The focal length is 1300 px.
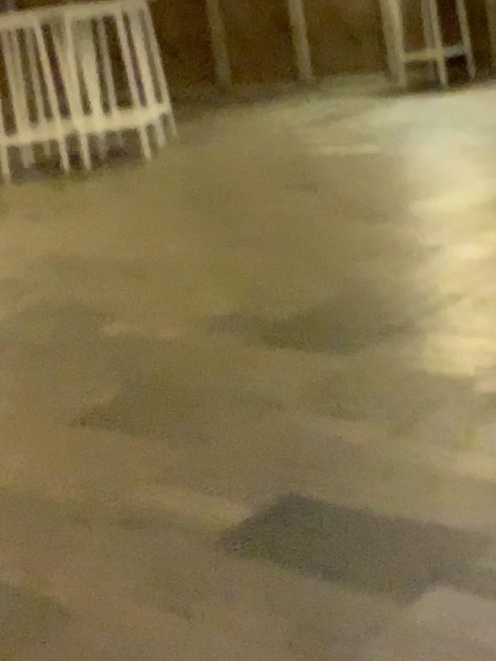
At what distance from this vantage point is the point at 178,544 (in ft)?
9.85

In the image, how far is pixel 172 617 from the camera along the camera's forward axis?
268 cm

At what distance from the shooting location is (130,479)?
3426 millimetres

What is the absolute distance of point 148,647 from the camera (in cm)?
258

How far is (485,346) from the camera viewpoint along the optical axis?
13.1 ft

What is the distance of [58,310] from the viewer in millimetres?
5028

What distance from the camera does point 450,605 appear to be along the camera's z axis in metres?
2.52

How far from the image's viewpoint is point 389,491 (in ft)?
10.1

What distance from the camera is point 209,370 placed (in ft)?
13.8
